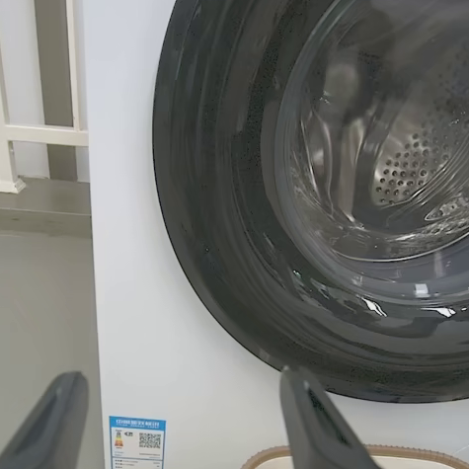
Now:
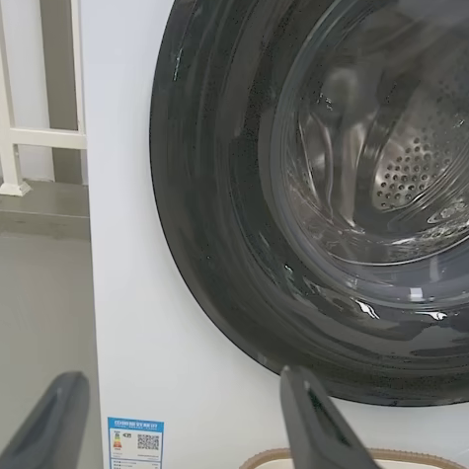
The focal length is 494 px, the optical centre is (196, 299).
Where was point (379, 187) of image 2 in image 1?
[378, 182]
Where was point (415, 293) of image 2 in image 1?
[420, 289]
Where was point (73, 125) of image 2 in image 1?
[68, 121]
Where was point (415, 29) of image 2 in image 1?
[414, 24]
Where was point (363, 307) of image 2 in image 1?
[371, 305]
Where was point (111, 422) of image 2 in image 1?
[112, 421]
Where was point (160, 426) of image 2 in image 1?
[162, 424]
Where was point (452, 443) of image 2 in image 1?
[454, 439]
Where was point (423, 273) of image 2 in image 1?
[426, 268]
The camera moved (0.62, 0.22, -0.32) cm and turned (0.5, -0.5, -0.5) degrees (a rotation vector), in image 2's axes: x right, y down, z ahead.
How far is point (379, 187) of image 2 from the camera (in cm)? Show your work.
Match in image 1: (378, 182)
Lens distortion: small
Corrected for the turn = (378, 182) rotated by (-0.5, 0.5, 0.5) degrees = (384, 188)
Shift in x = 384 - 379 = 5 px, too small to triangulate
Depth by eye: about 45.8 cm
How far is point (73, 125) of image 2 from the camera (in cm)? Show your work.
Match in image 1: (68, 121)
Lens distortion: small
Corrected for the turn = (68, 121) rotated by (-0.5, 0.5, 0.5) degrees = (75, 125)
Shift in x = 75 - 73 = 2 px, too small to triangulate
Depth by eye: about 113.6 cm
